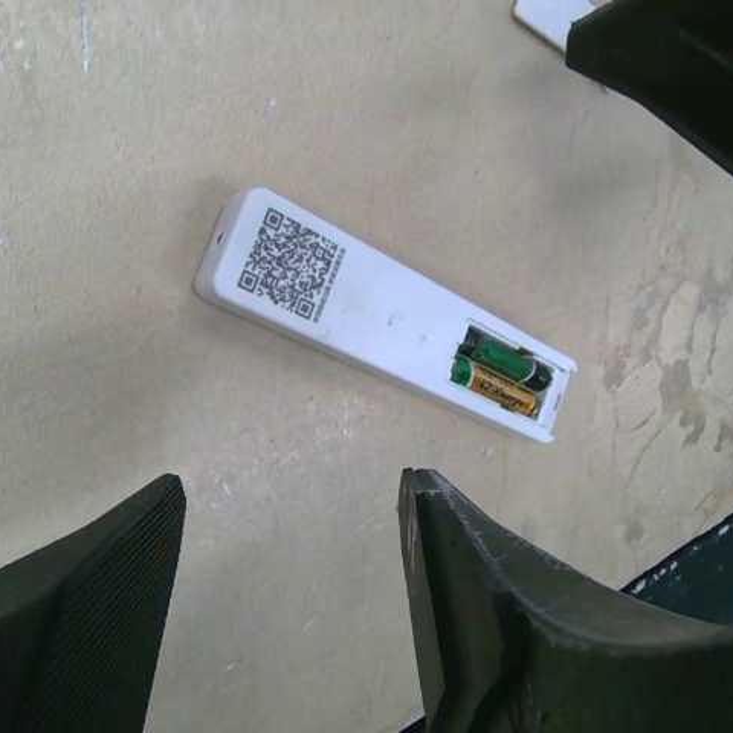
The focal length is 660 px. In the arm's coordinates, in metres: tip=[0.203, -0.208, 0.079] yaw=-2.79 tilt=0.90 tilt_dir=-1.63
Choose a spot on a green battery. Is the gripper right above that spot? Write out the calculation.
Green battery: pixel (484, 350)
Spot straight below the gripper: (209, 439)
Gap right in the picture: about 0.095 m
Gap up in the picture: about 0.029 m
Picture right, in the arm's axes = (cos(yaw), sin(yaw)) = (cos(-2.79), sin(-2.79)) = (-0.939, -0.344)
Picture up, in the arm's axes = (-sin(yaw), cos(yaw)) = (0.344, -0.939)
Move = gap right * picture right + gap up * picture up = 0.095 * (-0.939, -0.344) + 0.029 * (0.344, -0.939) = (-0.079, -0.060) m
New position = tip + move = (0.203, -0.208) + (-0.079, -0.060) = (0.124, -0.268) m
Distance to move = sqrt((-0.079)^2 + (-0.060)^2) = 0.099 m
Lined up (within 0.02 m)? 0.099 >= 0.02, so no
